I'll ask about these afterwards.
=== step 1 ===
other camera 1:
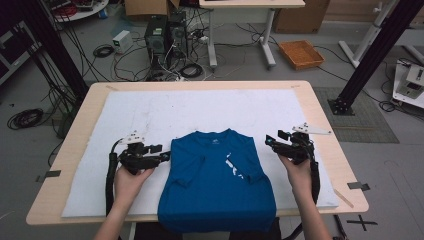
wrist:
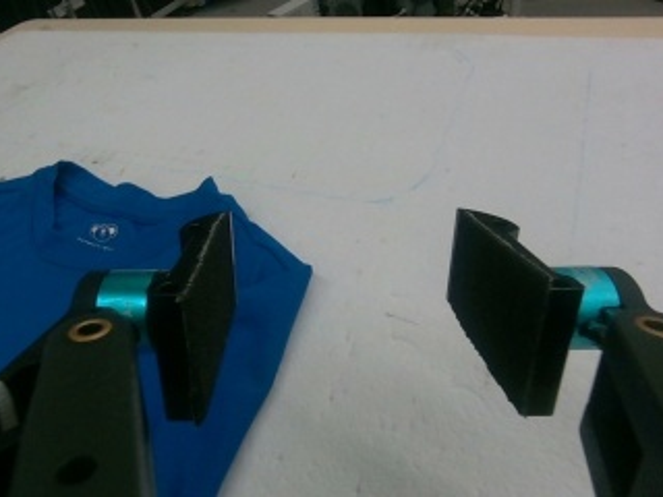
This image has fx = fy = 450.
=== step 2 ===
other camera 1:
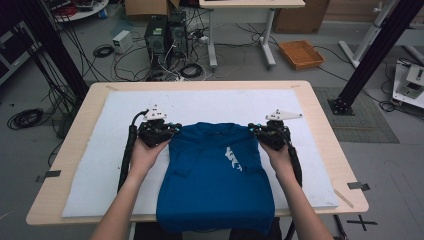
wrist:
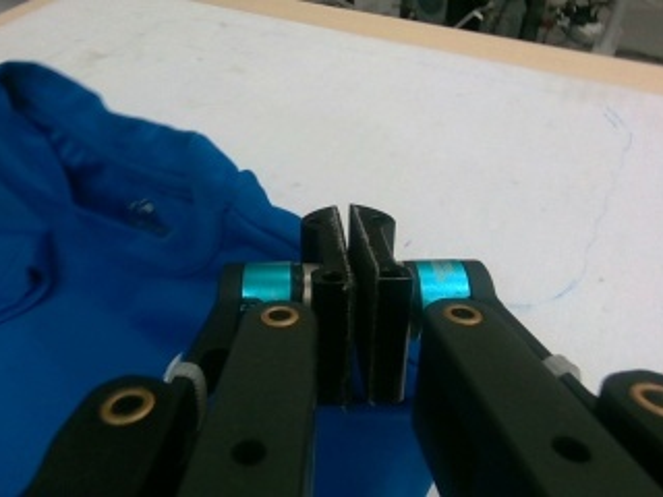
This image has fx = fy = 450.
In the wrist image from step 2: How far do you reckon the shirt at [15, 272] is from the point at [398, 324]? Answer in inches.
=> approx. 8.6 inches
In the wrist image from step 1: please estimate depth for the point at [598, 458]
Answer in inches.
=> approx. 3.0 inches
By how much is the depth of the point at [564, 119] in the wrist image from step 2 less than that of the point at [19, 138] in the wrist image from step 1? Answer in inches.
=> 2.6 inches
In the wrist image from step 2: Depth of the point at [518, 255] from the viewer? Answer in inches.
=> approx. 8.8 inches
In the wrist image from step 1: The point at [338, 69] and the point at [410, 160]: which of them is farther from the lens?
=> the point at [338, 69]
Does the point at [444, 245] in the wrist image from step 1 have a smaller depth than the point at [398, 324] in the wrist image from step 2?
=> no
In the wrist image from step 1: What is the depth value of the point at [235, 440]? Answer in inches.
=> approx. 6.3 inches
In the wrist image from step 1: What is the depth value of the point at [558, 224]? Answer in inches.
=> approx. 8.5 inches
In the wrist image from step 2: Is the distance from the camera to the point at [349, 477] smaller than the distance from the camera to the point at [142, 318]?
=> yes
